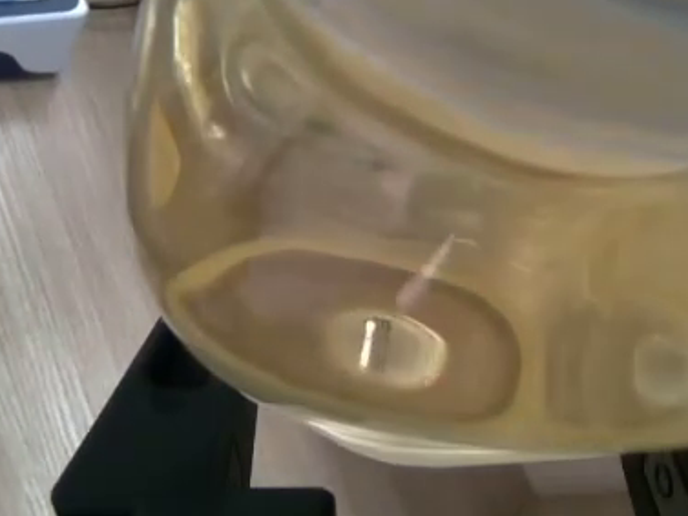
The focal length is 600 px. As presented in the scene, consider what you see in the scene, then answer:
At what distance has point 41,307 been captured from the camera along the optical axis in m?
0.36

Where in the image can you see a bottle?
(515,181)

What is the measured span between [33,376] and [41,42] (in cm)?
19.5

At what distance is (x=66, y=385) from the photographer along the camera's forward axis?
0.35m

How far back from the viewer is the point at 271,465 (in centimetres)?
41.5

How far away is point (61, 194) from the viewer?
0.39m

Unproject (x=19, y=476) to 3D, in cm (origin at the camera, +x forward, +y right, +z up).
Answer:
(32.4, -17.2, -11.6)

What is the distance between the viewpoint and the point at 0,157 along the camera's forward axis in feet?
1.21

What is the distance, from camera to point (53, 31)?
0.35 metres

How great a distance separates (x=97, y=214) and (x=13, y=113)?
8.1 centimetres

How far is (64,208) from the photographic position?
38.4 cm

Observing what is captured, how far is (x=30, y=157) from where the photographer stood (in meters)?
0.38

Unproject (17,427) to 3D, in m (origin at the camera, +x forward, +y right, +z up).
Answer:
(0.330, -0.176, -0.092)
